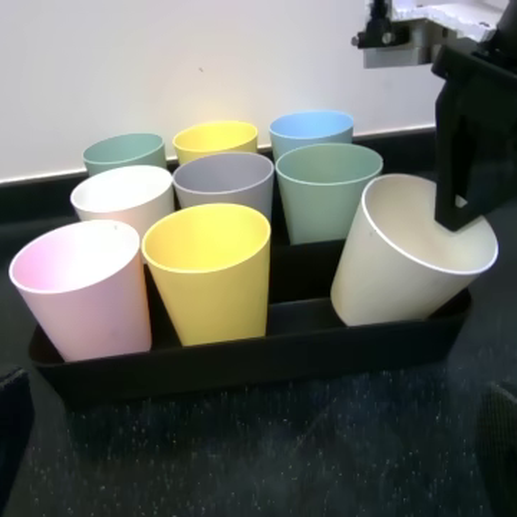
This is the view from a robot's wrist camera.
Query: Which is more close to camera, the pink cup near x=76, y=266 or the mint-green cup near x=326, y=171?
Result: The pink cup.
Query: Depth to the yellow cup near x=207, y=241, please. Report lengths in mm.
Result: 301 mm.
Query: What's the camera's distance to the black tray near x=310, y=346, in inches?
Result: 10.3 in.
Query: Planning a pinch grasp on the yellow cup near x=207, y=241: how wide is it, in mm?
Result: 62 mm.
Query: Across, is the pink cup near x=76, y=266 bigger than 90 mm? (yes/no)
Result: No.
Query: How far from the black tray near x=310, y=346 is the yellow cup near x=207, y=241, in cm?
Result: 9.3 cm.
